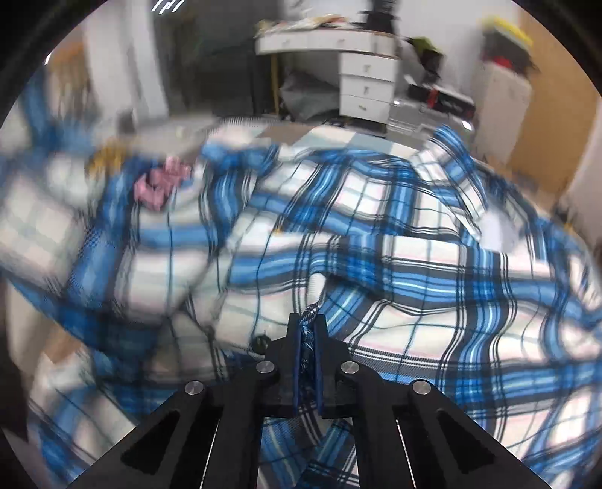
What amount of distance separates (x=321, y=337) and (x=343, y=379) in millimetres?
26

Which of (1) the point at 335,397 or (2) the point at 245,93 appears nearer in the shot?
(1) the point at 335,397

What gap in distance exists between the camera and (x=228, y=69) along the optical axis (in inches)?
43.92

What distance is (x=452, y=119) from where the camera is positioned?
2.323 ft

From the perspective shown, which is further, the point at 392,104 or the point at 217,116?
the point at 217,116

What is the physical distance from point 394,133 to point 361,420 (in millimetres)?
1127

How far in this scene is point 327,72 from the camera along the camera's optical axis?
1.16 metres

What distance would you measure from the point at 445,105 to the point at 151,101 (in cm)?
258.3

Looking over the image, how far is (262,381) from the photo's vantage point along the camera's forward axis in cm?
6.8

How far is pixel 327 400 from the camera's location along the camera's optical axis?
0.212 ft

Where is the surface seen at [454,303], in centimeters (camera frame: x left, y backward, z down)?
(-9.4, -12.7, 2.8)

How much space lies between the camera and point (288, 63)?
1.20 metres

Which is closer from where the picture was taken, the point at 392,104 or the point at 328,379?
the point at 328,379

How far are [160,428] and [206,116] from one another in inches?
82.06

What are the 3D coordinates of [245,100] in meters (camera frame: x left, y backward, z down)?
(0.434, -1.297, -1.096)

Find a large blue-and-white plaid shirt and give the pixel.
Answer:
(396, 241)

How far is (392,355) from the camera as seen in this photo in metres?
0.12

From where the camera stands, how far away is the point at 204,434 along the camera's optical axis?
4.8cm
